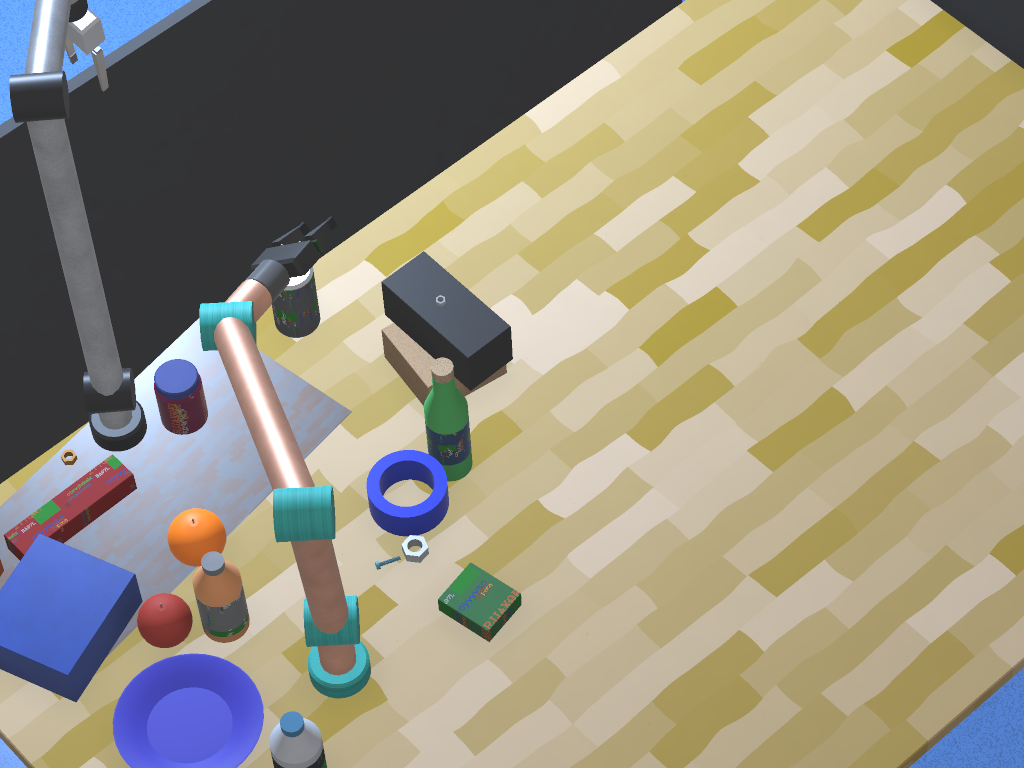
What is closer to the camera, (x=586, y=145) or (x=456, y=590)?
(x=456, y=590)

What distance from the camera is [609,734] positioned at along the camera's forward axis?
12.650 feet

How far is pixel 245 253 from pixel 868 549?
1.26 metres

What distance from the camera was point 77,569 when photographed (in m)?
3.94

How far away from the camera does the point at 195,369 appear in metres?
4.09

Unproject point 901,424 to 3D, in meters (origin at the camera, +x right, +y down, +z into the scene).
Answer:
(0.544, 0.057, 4.123)

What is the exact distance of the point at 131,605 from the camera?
396.5cm

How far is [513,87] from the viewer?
500.9cm

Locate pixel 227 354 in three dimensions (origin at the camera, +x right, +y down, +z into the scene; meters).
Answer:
(-0.362, -0.038, 3.757)

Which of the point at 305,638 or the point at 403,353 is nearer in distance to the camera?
the point at 305,638

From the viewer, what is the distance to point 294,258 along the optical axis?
153.48 inches

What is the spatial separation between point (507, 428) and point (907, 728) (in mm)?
713

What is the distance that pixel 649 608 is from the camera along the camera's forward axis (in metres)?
3.96

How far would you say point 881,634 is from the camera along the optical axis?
392.9cm

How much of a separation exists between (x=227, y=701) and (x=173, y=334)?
100.8 centimetres

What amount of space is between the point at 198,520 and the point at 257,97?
82.0 cm

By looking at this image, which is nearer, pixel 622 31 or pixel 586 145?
pixel 586 145
